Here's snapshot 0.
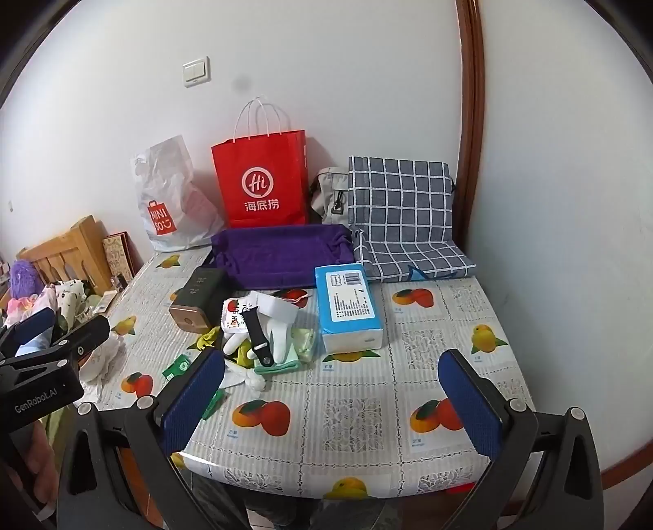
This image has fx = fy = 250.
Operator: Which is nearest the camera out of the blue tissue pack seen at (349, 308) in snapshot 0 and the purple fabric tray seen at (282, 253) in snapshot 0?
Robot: the blue tissue pack
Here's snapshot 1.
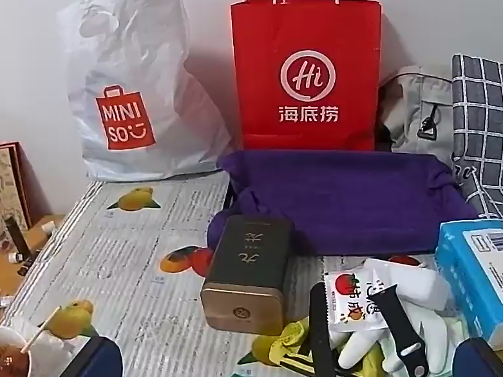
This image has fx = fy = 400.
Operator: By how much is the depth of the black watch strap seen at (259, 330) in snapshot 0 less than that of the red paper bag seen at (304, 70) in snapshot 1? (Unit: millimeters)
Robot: 226 millimeters
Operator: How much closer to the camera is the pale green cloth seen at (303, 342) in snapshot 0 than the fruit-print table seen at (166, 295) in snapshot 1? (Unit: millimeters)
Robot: 72 millimeters
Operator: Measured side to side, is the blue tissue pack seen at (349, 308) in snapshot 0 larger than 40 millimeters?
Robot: yes
